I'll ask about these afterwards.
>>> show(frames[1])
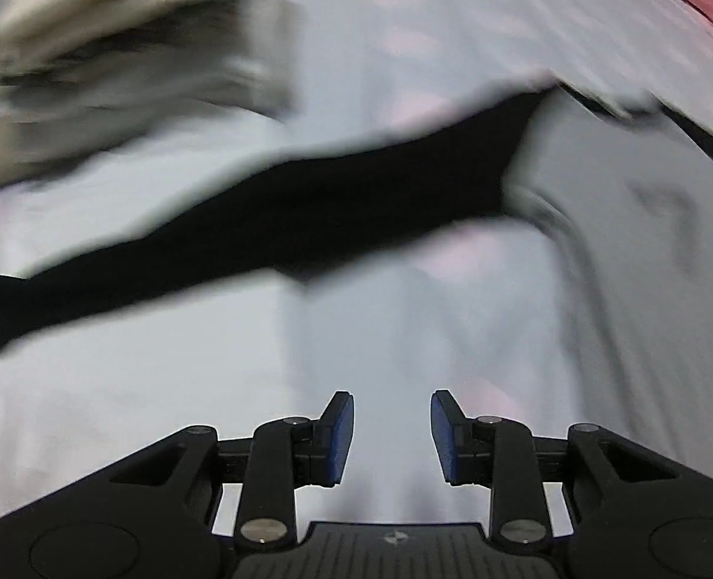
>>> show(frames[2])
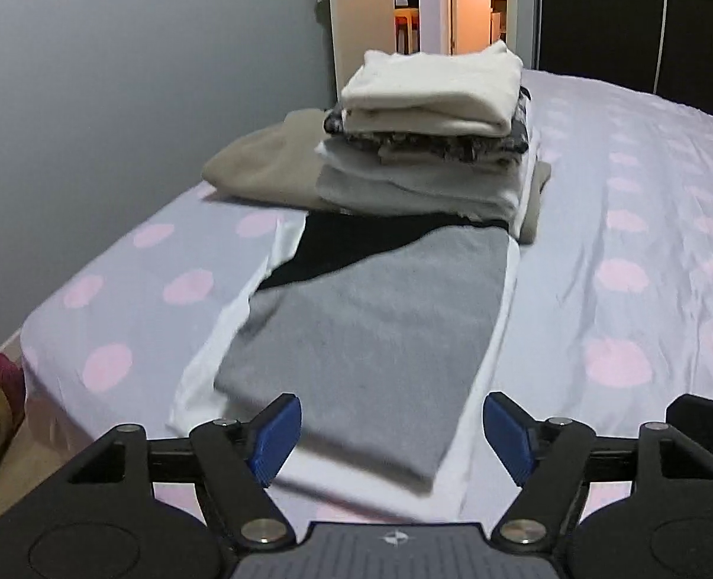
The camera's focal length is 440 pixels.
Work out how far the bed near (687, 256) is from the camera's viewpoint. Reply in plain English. Approximately 0.51 meters.
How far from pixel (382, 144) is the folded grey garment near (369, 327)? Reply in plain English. Around 0.27 meters, point to point.
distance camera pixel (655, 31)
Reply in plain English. 1.80 meters or so.
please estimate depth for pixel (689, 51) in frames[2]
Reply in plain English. Estimated at 1.73 meters.
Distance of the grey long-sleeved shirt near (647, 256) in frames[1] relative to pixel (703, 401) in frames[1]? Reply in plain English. It comes to 0.14 meters.
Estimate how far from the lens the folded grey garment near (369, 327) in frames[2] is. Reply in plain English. Roughly 0.36 meters from the viewpoint.
